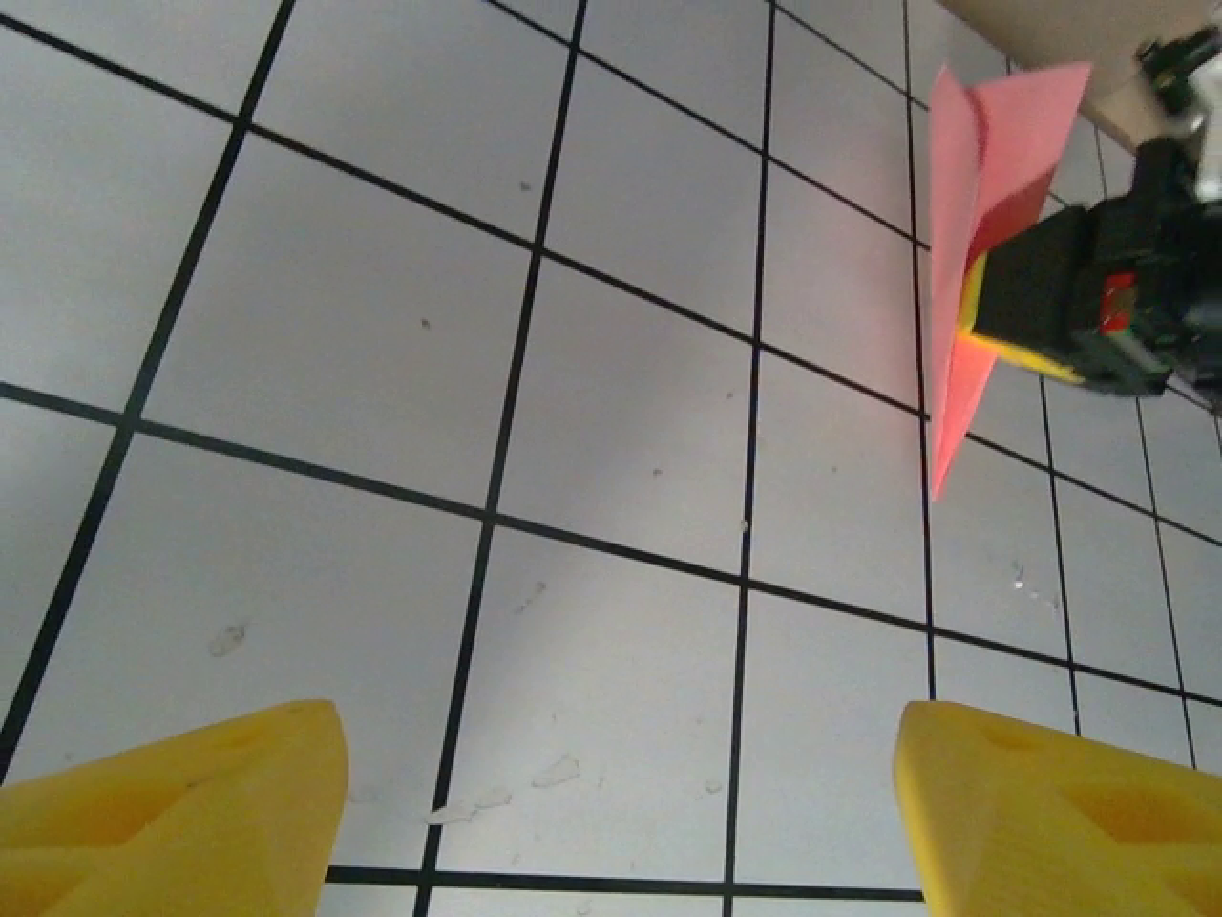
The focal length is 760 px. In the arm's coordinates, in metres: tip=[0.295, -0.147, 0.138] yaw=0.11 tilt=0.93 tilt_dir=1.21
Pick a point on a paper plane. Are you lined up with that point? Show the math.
Paper plane: at (991, 136)
Spot straight below the gripper: (362, 729)
Error right in the picture ≈ 0.224 m
Error up in the picture ≈ 0.241 m
Picture right, in the arm's axes = (cos(yaw), sin(yaw)) = (cos(0.11), sin(0.11)) = (0.994, 0.110)
Picture up, in the arm's axes = (-sin(yaw), cos(yaw)) = (-0.110, 0.994)
Move = error right × picture right + error up × picture up = 0.224 × (0.994, 0.110) + 0.241 × (-0.110, 0.994) = (0.196, 0.264) m
Goal = tip + move = (0.295, -0.147) + (0.196, 0.264) = (0.491, 0.117) m
Length of the move = √(0.196² + 0.264²) = 0.329 m
Lined up (within 0.02 m)? 0.329 ≥ 0.02, so no
